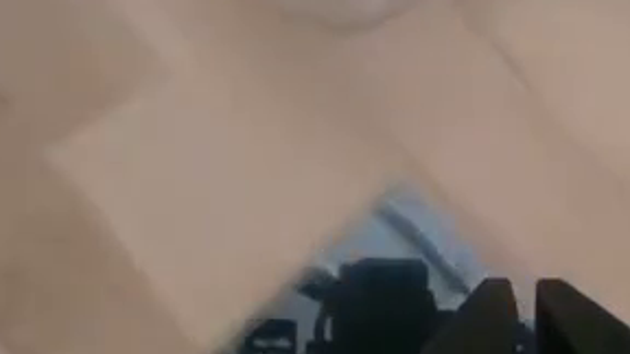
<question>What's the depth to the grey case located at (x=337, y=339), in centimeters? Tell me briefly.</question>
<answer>Estimated at 23.1cm.</answer>
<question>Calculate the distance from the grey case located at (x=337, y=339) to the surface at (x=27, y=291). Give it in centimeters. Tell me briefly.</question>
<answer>Around 9.8cm, point to point.</answer>
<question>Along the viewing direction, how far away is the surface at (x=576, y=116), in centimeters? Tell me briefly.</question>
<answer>It's about 23.7cm away.</answer>
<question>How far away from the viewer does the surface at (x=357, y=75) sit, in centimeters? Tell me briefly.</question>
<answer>24.5cm.</answer>
